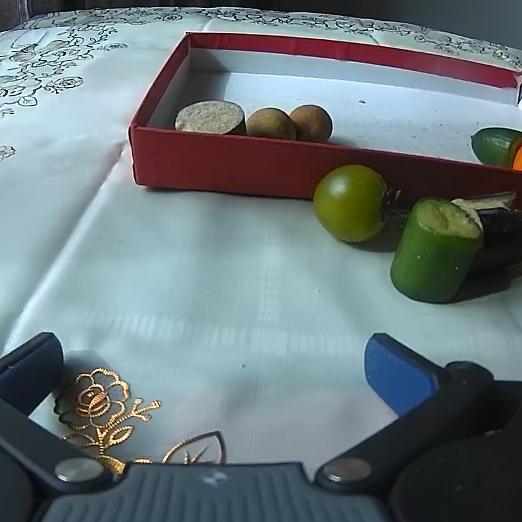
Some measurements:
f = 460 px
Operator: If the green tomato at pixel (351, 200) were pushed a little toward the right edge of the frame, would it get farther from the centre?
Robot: yes
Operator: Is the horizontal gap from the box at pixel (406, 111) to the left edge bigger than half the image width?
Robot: yes
